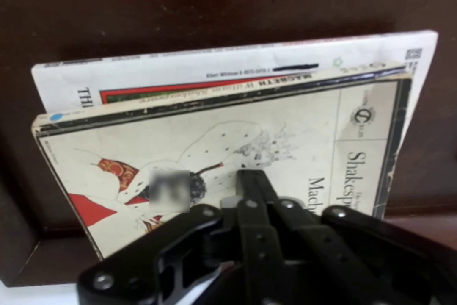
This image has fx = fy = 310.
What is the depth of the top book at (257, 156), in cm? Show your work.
Physical size ≈ 17.7 cm
Opposite edges: (60, 186), (404, 135)
Apparent size = sqrt((404 - 60)^2 + (186 - 135)^2) = 348 px
Distance from the camera = focal length * physical size / apparent size = 310 * 17.7 / 348 = 15.8 cm
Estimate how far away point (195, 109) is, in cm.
14.4
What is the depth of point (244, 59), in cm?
14.9
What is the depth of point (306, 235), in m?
0.10
